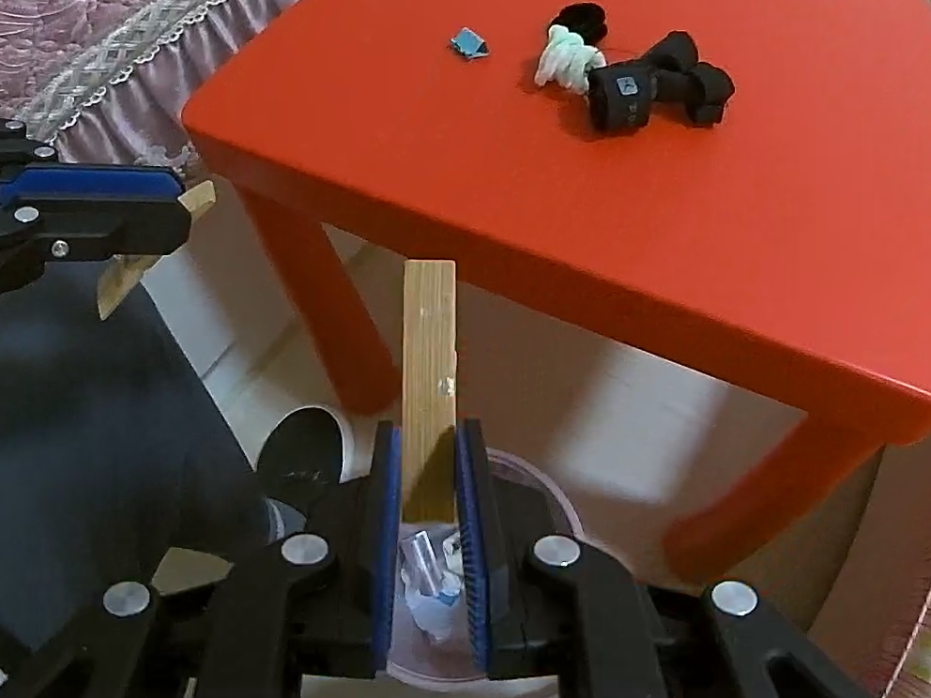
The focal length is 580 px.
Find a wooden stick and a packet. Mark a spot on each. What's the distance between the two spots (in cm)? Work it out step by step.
Wooden stick: at (428, 386), depth: about 12.8 cm
Packet: at (467, 43), depth: about 35.1 cm
Gap across the image: about 18.8 cm
Depth gap = 35.1 - 12.8 = 22.3 cm
Distance = sqrt(gap across the image^2 + depth gap^2) = sqrt(18.8^2 + 22.3^2) = 29.2 cm
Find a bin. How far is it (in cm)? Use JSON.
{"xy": [435, 612], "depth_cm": 56.1}
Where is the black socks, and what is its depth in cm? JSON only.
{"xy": [658, 81], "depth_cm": 26.9}
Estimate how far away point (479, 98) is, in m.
0.33
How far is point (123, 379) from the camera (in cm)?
33.1
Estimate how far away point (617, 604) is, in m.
0.07
